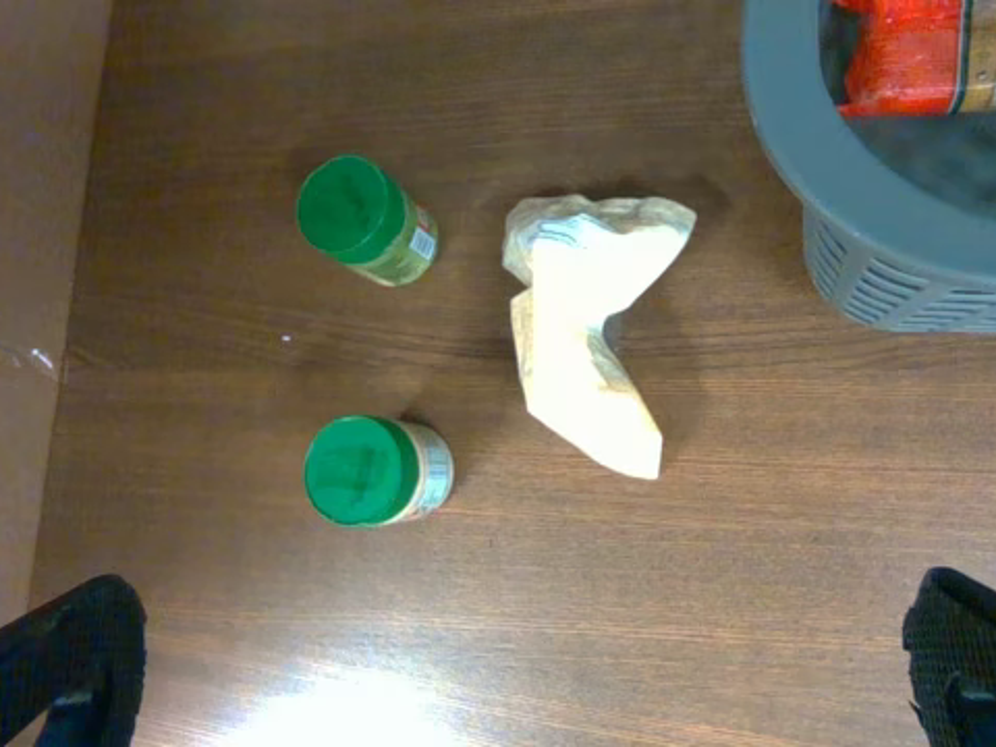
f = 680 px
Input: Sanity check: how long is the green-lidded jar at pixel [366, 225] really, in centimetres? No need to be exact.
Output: Maybe 9cm.
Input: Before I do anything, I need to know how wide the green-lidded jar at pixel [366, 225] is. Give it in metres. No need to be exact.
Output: Looks like 0.06m.
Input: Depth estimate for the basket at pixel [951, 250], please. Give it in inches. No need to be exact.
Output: Looks like 7in.
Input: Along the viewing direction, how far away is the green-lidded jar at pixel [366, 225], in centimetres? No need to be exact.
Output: Looks like 42cm.
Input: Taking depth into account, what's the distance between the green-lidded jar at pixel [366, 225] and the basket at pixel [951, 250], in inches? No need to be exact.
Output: About 14in apart.
